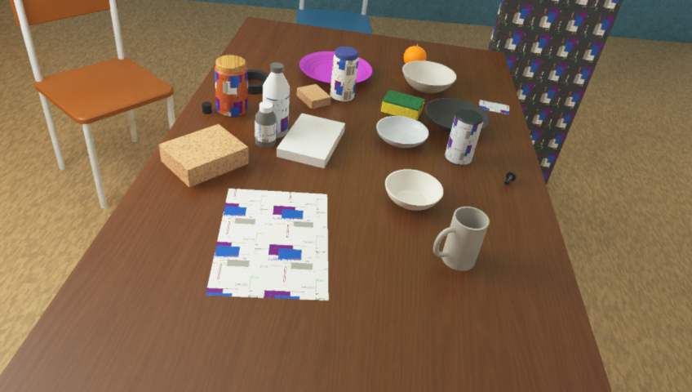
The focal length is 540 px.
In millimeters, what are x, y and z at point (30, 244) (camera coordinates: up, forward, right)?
(-196, 2203, -1275)

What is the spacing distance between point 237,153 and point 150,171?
0.620 feet

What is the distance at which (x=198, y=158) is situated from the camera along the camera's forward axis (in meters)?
1.16

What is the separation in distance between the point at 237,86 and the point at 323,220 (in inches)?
17.52

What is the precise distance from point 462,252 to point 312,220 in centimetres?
30.4

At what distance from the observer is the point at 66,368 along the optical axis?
0.80 m

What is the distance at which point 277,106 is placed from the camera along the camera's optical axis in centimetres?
128.2

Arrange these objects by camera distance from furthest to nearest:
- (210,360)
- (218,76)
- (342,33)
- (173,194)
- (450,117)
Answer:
(342,33) → (450,117) → (218,76) → (173,194) → (210,360)

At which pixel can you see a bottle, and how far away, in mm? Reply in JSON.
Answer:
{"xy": [265, 126], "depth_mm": 1261}

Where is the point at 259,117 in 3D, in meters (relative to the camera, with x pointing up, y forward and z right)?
(0.181, 1.256, -0.200)

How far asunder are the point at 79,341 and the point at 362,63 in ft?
3.78

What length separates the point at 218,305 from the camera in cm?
91.6

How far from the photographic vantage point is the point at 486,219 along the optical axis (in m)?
1.01

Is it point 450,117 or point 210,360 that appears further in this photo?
point 450,117

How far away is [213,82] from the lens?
152.5 cm

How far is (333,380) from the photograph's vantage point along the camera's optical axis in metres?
0.83

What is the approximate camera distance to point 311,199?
1.16 metres

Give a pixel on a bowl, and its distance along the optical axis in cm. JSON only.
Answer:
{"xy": [428, 76], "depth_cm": 167.0}

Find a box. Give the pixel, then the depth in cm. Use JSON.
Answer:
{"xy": [311, 140], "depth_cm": 129.6}

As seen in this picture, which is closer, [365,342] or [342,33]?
[365,342]
